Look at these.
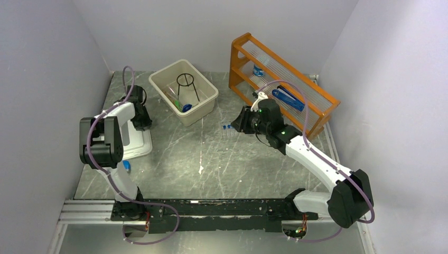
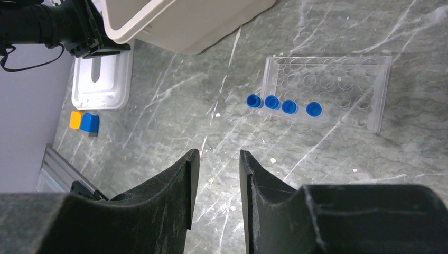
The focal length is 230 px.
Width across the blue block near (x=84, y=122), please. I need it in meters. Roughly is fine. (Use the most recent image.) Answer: approx. 0.04 m
